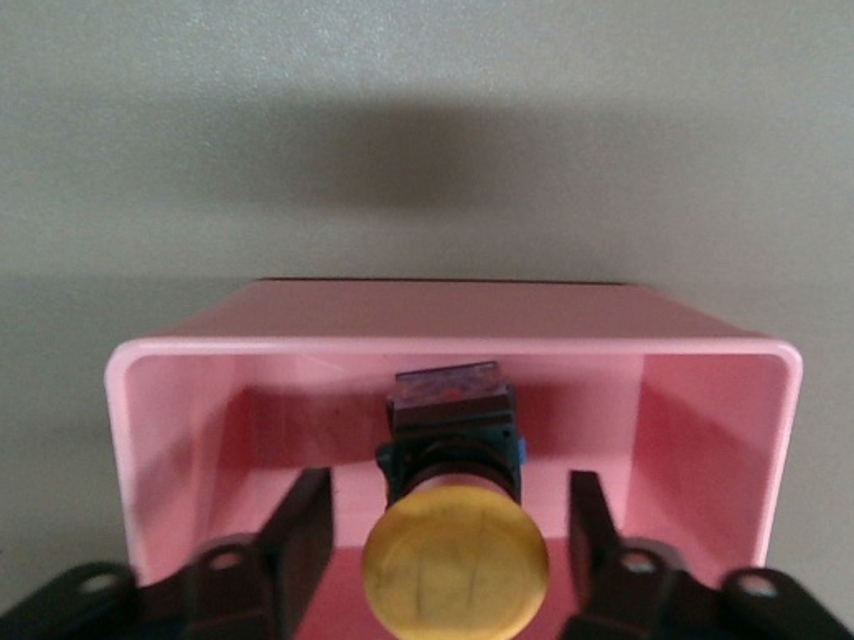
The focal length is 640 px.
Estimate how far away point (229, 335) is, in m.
0.13
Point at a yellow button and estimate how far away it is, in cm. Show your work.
Pixel: (454, 564)
Edge pixels: (363, 569), (548, 569)
Apparent span = 548 - 363 = 185 px
Actual span ≈ 3.8 cm
Depth = focal length * actual span / apparent span = 640 * 3.8 / 185 = 13.1 cm
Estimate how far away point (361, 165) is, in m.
0.19
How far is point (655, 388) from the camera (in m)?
0.21
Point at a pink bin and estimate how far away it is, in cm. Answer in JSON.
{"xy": [642, 391], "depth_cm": 21.6}
